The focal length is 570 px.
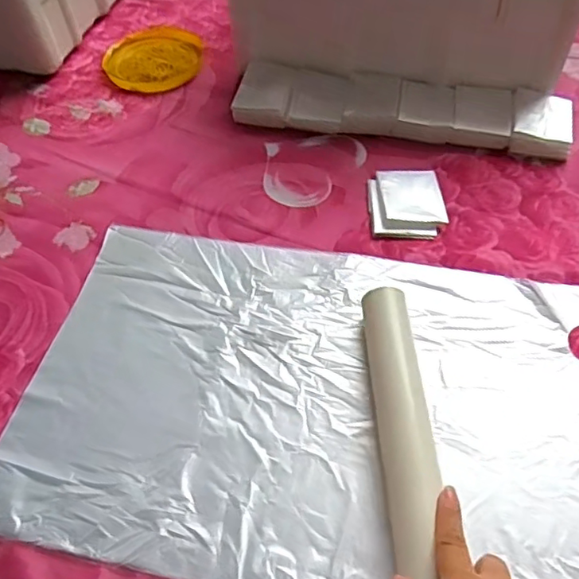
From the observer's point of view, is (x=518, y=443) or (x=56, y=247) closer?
(x=518, y=443)

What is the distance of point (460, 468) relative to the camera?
0.429 m

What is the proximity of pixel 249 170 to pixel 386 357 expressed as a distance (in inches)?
11.52

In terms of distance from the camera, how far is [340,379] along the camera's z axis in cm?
48.1

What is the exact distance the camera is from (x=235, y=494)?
42.8 cm

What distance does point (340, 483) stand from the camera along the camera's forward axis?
427mm

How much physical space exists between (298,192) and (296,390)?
0.776 ft

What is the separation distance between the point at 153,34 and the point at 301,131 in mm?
299

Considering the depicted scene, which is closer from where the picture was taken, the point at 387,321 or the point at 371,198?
the point at 387,321

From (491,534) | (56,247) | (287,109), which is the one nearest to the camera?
(491,534)

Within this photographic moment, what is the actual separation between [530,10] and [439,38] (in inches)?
3.74

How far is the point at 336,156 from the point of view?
25.50 inches

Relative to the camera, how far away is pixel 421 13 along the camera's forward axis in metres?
0.619

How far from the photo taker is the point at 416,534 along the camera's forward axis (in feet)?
1.230

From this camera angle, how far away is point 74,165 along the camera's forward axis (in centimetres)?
65.9

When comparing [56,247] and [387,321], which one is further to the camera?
[56,247]

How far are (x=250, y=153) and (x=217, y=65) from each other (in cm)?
18.6

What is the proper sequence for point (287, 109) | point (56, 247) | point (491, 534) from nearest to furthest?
point (491, 534) → point (56, 247) → point (287, 109)

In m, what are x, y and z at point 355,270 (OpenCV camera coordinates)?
(0.063, -0.018, 0.545)

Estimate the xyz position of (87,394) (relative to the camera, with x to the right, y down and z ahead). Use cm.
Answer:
(-17.4, 9.0, 48.8)

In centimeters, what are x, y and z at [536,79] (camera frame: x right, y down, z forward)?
(27.8, -23.6, 64.1)

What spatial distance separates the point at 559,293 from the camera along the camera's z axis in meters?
0.512

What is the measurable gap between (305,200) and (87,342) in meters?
0.263
